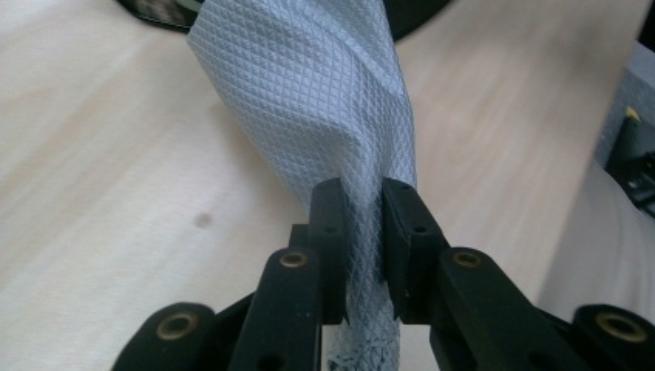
Ranking the spot at pixel 328,68 and the spot at pixel 111,257 by distance from the camera, which comes out farther?
I'd go with the spot at pixel 111,257.
What depth does the camera see the spot at pixel 138,96 at? No need to be exact.
Close to 15 cm.
How far do you reckon the spot at pixel 138,96 is from the spot at pixel 485,138? No need to be exact.
Estimated: 18 cm.
In this image, which is closer: the spot at pixel 485,138 or the spot at pixel 458,289?
The spot at pixel 458,289, it seems.
Which sits in front relative to the camera, the spot at pixel 292,266 or the spot at pixel 614,294?
The spot at pixel 292,266 is in front.
